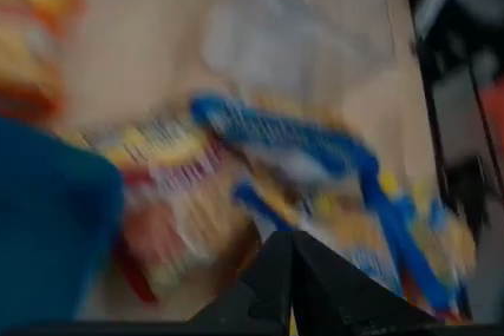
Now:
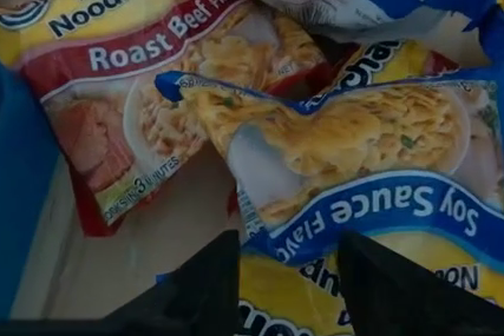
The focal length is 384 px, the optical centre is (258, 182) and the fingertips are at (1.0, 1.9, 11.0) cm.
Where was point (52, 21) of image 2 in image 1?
[129, 149]
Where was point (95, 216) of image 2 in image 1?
[146, 290]
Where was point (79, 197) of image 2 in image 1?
[135, 278]
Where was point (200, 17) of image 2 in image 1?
[215, 160]
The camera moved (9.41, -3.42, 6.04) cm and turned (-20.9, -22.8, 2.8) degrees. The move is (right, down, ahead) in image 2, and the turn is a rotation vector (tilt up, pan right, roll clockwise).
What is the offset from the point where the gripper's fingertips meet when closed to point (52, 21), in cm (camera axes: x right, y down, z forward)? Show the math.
In image 1: (129, 149)
Lens distortion: small
Corrected for the turn = (129, 149) rotated by (20.9, 22.8, -2.8) degrees = (278, 4)
Disparity in x = 278 - 52 = 226 px
Pixels from centre = 278 - 258 = 20 px
Depth = (focal length * move right - pixels from centre * move ahead) / disparity = (384 * 9.41 - 20 * 6.04) / 226 = (3613.44 - 120.8) / 226 = 3492.64 / 226 = 15.5 cm
Right of the camera: about -8.5 cm
Down from the camera: about -6.6 cm
From the fingertips = (right, down, depth) - fingertips = (-8.5, -6.6, 15.5) - (1.0, 1.9, 11.0) = (-9.5, -8.5, 4.5) cm
If I closed now, would that point be between the fingertips? no
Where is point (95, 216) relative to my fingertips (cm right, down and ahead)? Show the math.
In image 1: (146, 290)
Lens distortion: small
Corrected for the turn = (146, 290) rotated by (20.9, 22.8, -2.8) degrees = (306, 146)
Disparity in x = 306 - 95 = 211 px
Pixels from centre = 306 - 258 = 48 px
Depth = (focal length * move right - pixels from centre * move ahead) / disparity = (384 * 9.41 - 48 * 6.04) / 211 = (3613.44 - 289.92) / 211 = 3323.52 / 211 = 15.8 cm
Right of the camera = (x - centre x) * depth / focal length = (95 - 258) * 15.8 / 384 = -6.7 cm
Down from the camera = (y - centre y) * depth / focal length = (216 - 182) * 15.8 / 384 = 1.4 cm
From the fingertips = (right, down, depth) - fingertips = (-6.7, 1.4, 15.8) - (1.0, 1.9, 11.0) = (-7.7, -0.5, 4.8) cm
If I closed now, would that point be between the fingertips? no
